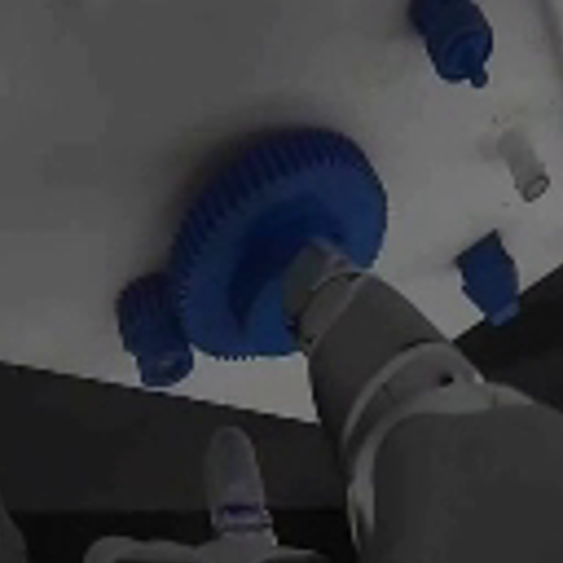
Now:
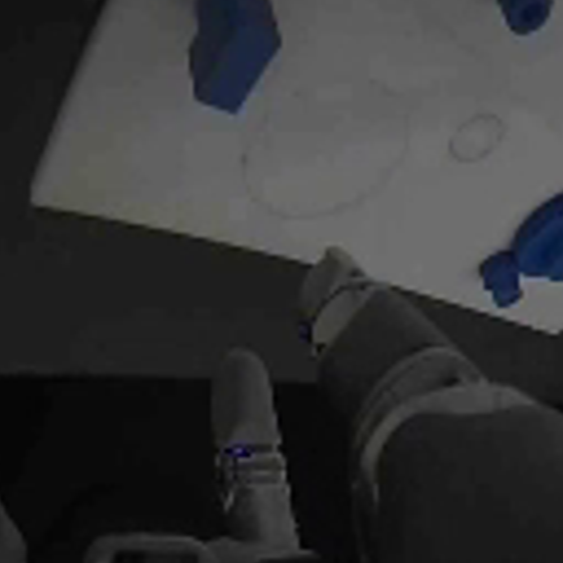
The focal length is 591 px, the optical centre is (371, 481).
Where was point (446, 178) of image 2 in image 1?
out of view
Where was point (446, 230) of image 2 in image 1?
out of view
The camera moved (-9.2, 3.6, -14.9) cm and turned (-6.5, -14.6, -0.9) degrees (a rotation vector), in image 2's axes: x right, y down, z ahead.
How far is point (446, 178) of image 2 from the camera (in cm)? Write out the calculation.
Same point in image 1: out of view, so can't triangulate
Depth ≈ 23.5 cm
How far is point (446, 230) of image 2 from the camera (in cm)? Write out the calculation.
Same point in image 1: out of view, so can't triangulate
Depth ≈ 27.4 cm
